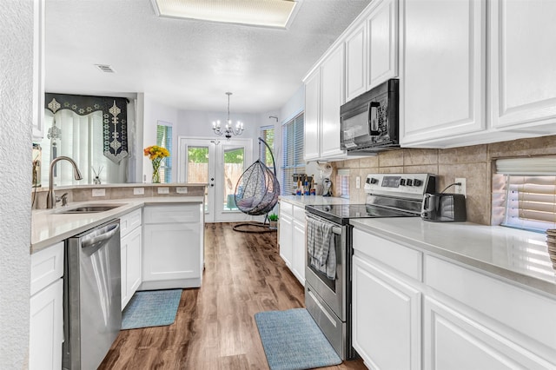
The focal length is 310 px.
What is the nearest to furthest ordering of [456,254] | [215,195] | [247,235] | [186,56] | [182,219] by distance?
[456,254], [182,219], [186,56], [247,235], [215,195]

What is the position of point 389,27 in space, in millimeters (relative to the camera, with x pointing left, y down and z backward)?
(-692, -977, -1901)

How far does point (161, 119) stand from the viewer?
6.27m

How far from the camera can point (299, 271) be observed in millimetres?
2961

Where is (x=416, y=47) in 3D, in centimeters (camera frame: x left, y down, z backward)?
(-76, -75, -168)

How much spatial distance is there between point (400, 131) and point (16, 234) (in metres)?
1.83

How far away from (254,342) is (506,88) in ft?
6.49

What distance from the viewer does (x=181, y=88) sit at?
5117mm

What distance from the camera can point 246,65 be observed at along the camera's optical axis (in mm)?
4000

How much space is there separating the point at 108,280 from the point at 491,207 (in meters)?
2.22

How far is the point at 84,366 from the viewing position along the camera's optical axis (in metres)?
1.53

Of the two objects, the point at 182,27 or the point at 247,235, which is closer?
the point at 182,27

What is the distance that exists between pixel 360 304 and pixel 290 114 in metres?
4.37

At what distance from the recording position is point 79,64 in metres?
3.99

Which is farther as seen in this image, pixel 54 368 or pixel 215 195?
pixel 215 195

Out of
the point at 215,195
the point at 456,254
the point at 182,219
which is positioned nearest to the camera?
the point at 456,254

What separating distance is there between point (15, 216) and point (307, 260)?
6.95ft

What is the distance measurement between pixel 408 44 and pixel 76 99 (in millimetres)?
5694

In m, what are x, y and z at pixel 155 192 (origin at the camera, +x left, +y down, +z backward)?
(1.43, 0.09, -3.57)

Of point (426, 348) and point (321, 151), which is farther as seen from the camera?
point (321, 151)

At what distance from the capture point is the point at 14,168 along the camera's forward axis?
0.59m

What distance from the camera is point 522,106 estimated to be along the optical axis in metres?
1.10

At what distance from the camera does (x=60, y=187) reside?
276 cm
